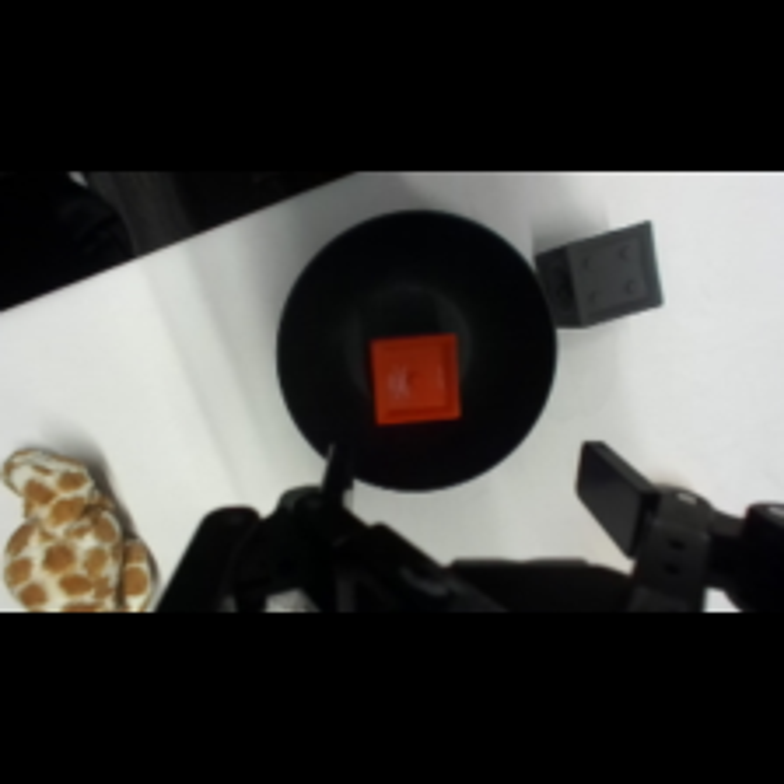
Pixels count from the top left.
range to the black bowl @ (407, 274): 31.8 cm
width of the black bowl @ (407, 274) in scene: 17.6 cm
